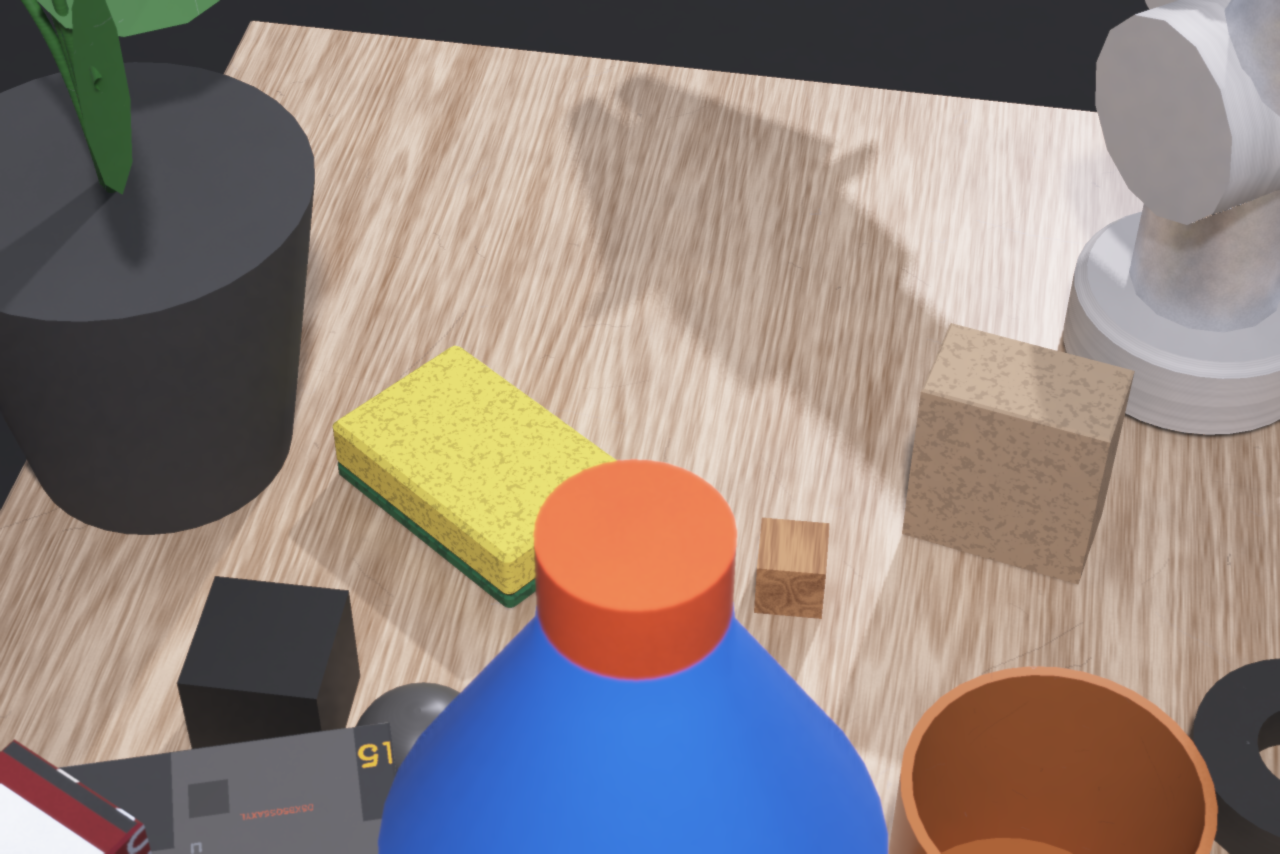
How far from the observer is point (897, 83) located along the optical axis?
248.0cm

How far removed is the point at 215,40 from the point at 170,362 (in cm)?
193.5

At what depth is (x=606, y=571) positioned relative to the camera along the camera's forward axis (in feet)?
1.057

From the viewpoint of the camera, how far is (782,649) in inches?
27.96

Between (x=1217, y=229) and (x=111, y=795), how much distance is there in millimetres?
399

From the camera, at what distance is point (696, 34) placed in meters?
2.543

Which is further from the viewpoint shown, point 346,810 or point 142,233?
point 142,233

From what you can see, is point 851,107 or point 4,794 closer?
point 4,794

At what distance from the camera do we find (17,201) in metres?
0.687

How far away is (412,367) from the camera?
80.1 cm

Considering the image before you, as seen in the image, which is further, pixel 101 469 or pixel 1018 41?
pixel 1018 41

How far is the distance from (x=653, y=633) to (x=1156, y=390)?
1.577 feet

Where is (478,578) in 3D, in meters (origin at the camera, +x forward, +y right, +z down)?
(0.724, -0.053, 0.049)

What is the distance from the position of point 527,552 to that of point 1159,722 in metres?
0.214

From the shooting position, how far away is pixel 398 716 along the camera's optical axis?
0.638 meters

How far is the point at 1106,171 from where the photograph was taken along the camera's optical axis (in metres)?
0.882

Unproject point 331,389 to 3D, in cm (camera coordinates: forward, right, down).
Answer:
(79.3, -11.0, -1.3)
